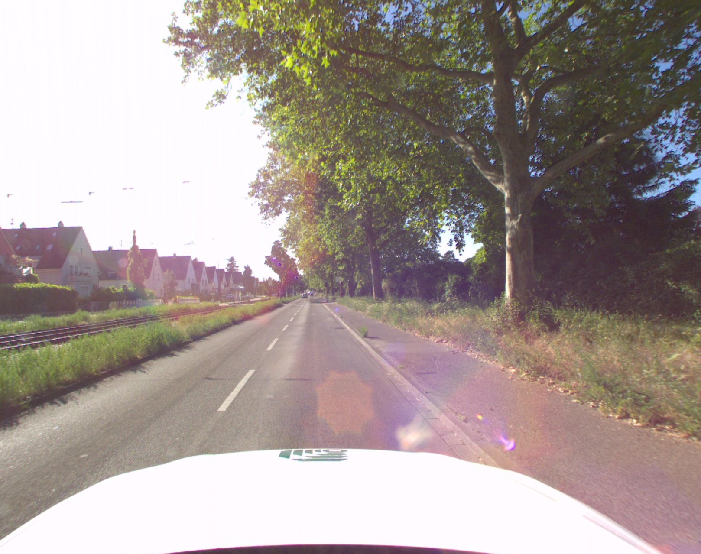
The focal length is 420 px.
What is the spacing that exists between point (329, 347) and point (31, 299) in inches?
1356

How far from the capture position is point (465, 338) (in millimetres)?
10270

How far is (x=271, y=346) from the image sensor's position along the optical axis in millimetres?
12317

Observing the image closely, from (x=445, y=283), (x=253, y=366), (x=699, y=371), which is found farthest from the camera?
(x=445, y=283)

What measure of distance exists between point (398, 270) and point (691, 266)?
43.4 metres

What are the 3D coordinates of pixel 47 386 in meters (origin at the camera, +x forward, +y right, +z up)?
(6.09, -4.78, -1.69)

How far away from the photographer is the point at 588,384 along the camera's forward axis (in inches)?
212

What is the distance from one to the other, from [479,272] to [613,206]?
34.8ft

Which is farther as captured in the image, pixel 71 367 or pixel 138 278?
pixel 138 278

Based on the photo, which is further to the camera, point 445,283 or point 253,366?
point 445,283

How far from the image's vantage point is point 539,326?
898cm

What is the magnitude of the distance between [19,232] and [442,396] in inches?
2549

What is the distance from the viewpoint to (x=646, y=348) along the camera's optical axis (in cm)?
653

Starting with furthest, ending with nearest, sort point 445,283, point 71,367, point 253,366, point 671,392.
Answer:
point 445,283
point 253,366
point 71,367
point 671,392

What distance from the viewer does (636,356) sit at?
21.6 feet

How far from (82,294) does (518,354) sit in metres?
57.5

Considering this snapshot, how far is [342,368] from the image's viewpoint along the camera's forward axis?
8.81m

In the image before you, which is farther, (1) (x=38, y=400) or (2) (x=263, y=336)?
(2) (x=263, y=336)

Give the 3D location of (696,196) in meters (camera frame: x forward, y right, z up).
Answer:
(17.79, 13.12, 3.04)

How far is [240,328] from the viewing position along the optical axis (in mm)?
19030

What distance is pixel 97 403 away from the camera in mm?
5825

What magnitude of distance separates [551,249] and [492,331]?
1152cm

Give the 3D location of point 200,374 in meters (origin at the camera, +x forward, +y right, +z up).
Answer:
(7.94, -2.98, -1.90)
